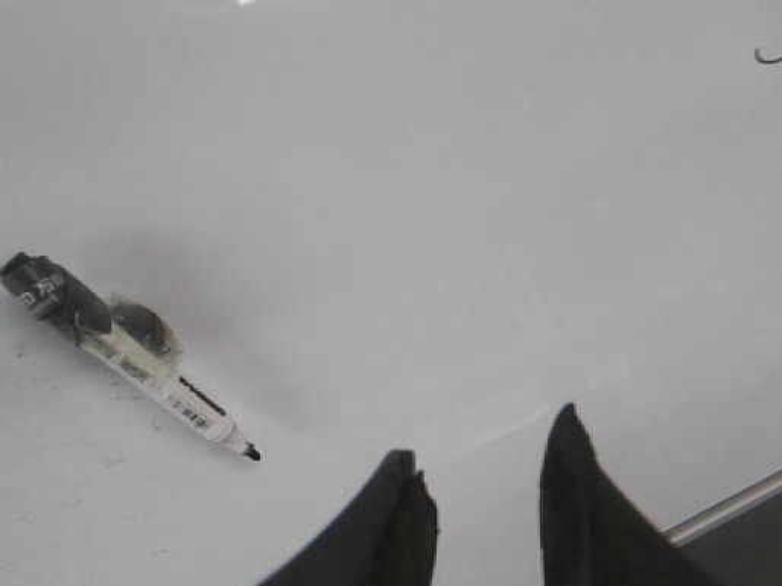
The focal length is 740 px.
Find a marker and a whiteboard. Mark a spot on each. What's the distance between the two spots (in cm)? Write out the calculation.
Marker: pixel (127, 335), depth ≈ 31.9 cm
Whiteboard: pixel (420, 224), depth ≈ 36.3 cm
Gap in the image plane ≈ 13.2 cm
Depth gap = 36.3 − 31.9 = 4.4 cm
Total distance = √(gap in the image plane² + depth gap²) = √(13.2² + 4.4²) = 13.9 cm
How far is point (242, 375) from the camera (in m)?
0.362
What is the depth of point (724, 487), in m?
0.500
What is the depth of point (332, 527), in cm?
9.7
